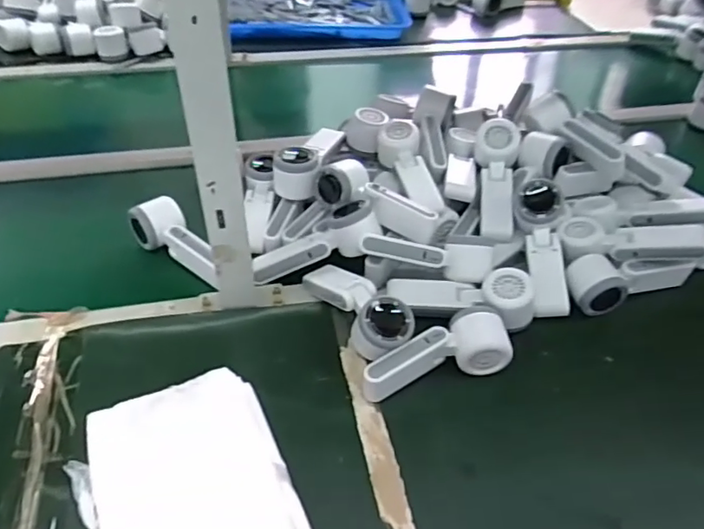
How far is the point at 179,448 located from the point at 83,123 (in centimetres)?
148.0

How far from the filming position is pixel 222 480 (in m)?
0.48

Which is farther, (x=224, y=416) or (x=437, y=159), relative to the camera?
(x=437, y=159)

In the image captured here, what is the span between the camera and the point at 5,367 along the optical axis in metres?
0.59

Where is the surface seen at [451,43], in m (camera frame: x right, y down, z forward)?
(0.218, -0.485, 1.247)

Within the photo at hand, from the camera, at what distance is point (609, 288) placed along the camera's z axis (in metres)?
0.63

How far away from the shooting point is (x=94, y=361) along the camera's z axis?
589mm

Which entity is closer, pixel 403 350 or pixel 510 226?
pixel 403 350

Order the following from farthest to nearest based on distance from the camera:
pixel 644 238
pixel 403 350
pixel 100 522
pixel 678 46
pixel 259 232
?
pixel 678 46, pixel 259 232, pixel 644 238, pixel 403 350, pixel 100 522

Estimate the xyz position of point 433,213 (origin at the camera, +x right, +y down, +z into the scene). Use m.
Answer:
(0.098, -0.061, 0.682)

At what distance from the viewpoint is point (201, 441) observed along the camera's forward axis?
508 millimetres

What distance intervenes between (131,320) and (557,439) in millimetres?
483

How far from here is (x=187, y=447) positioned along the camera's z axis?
50.3 centimetres

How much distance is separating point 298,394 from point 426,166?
0.35 m

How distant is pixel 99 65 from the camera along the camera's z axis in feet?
3.68

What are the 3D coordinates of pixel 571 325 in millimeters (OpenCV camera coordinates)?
(254, 71, 657)

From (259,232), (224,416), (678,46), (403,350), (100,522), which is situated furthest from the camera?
(678,46)

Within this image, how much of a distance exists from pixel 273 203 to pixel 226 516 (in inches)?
16.45

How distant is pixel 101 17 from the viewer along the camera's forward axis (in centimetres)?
113.3

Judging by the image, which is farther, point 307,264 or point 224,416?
point 307,264

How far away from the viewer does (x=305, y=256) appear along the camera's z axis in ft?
2.23

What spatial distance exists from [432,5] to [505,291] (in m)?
1.02

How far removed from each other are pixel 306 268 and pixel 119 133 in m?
1.30
